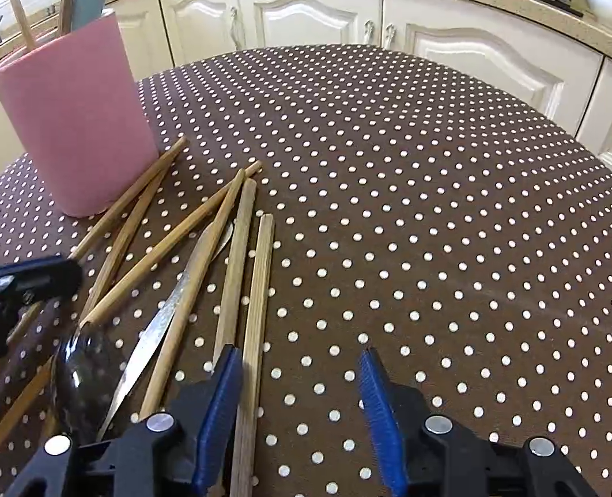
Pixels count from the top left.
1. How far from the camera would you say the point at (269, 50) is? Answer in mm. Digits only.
335
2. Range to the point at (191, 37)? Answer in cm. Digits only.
91.9
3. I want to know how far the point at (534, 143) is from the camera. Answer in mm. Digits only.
216
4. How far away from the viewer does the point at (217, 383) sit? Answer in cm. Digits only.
9.4
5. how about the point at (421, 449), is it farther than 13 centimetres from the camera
No
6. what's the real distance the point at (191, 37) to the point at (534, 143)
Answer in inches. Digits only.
41.2
